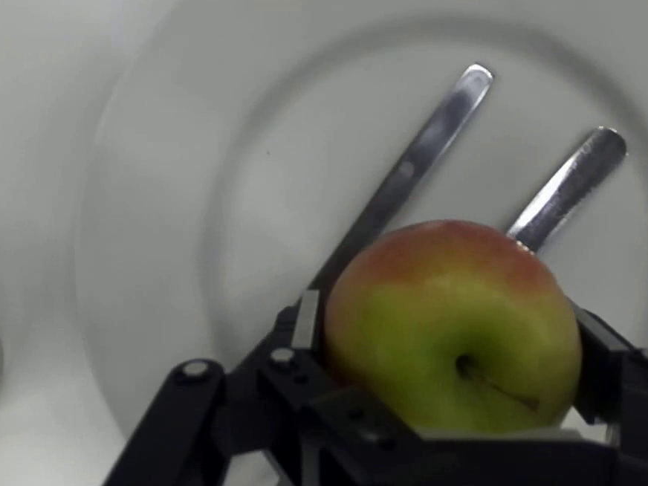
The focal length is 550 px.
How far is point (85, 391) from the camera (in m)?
0.217
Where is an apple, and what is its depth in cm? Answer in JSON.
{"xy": [451, 330], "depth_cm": 12.6}
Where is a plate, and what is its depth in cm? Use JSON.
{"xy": [282, 88], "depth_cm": 20.2}
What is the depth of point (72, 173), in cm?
21.2
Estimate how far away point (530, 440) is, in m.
0.102
